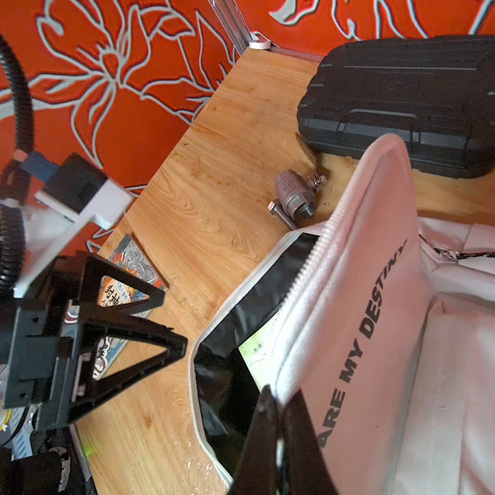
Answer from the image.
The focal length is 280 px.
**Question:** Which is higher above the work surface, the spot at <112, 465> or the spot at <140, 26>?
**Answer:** spot at <140, 26>

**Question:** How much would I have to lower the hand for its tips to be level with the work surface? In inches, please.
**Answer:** 9.6

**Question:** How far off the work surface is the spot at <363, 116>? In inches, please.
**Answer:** 2.7

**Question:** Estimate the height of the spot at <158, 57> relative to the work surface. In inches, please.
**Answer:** 3.9

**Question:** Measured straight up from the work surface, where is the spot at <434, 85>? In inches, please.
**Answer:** 2.7

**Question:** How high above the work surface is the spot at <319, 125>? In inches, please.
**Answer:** 2.5

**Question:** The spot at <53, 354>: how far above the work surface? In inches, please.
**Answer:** 9.2

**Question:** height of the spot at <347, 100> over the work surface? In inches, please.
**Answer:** 2.7

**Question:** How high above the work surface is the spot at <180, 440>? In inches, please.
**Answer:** 0.0

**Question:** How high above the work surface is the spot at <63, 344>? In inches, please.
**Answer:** 9.2

